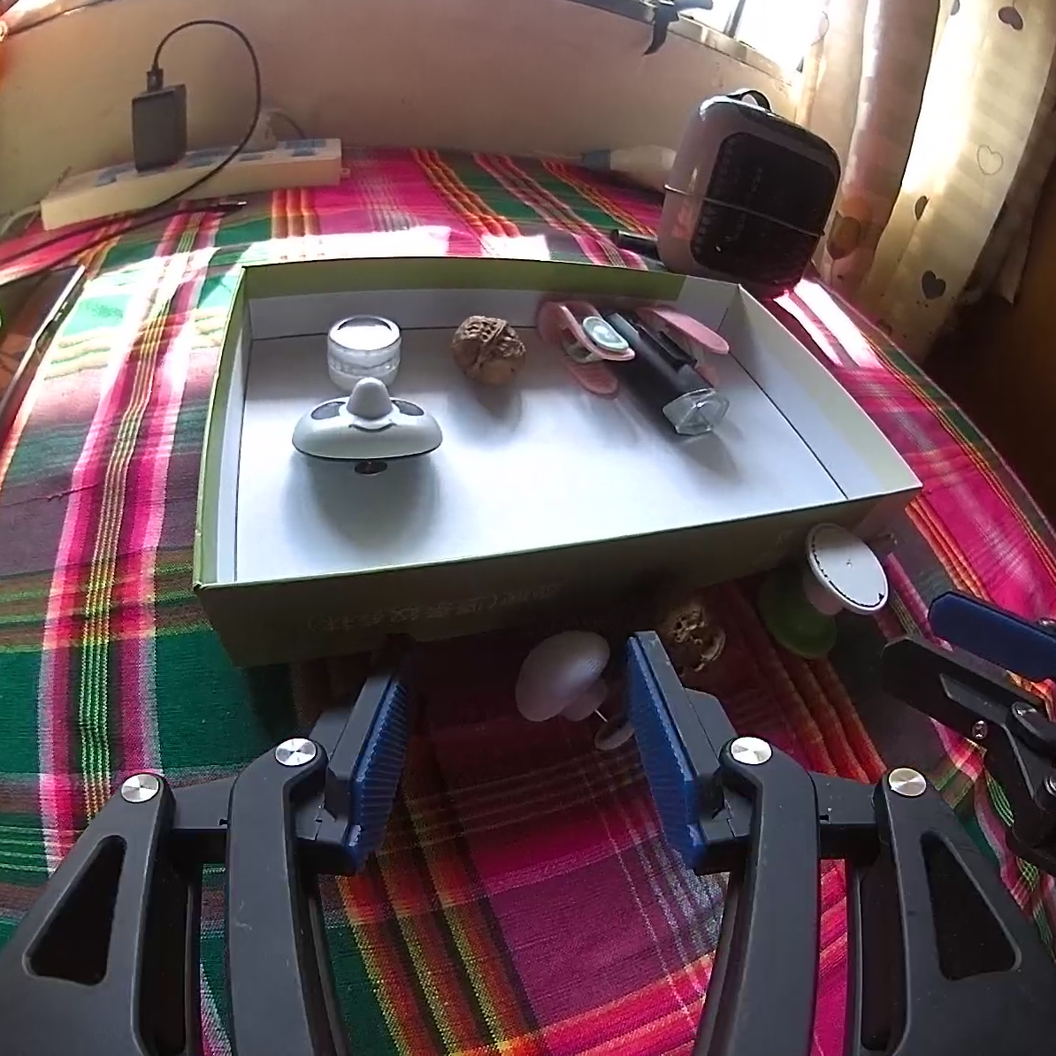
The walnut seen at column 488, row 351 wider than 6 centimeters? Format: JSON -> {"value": false}
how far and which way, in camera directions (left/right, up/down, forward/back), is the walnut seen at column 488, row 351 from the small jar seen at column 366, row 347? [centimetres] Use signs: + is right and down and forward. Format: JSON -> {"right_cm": 4.2, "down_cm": 0.1, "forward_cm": 0.9}
